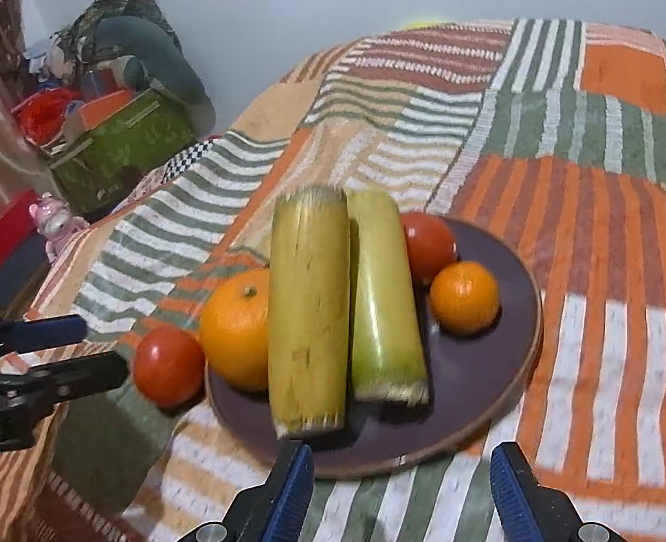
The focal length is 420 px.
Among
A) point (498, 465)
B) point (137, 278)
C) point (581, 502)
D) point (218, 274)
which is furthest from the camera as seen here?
point (137, 278)

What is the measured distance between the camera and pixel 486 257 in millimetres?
246

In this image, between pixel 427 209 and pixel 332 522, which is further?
pixel 427 209

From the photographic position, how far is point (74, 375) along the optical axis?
16.5 cm

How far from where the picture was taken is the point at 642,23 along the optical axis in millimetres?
838

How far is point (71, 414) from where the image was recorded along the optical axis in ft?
0.83

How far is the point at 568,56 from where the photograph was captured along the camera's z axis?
0.45 metres

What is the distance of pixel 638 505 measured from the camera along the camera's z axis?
0.380ft

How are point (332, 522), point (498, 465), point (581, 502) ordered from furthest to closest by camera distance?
point (332, 522) > point (581, 502) > point (498, 465)

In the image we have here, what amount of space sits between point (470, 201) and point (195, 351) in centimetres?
22.1

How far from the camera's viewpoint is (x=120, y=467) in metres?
0.22

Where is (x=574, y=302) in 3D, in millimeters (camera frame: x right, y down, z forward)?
(130, 14, 205)

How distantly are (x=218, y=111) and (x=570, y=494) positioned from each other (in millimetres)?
1747

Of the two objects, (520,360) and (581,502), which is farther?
(520,360)

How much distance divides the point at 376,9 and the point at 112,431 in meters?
1.33

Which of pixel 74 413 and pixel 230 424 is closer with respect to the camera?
pixel 230 424

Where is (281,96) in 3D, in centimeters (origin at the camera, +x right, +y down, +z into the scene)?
(-7.4, -23.5, 53.7)

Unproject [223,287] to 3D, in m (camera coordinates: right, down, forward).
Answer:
(-0.060, 0.007, 0.229)

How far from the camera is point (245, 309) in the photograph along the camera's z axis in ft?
0.69

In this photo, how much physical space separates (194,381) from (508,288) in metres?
0.19

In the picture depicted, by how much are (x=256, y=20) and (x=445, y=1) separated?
633 mm

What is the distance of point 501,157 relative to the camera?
1.179ft

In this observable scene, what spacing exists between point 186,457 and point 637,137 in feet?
1.47
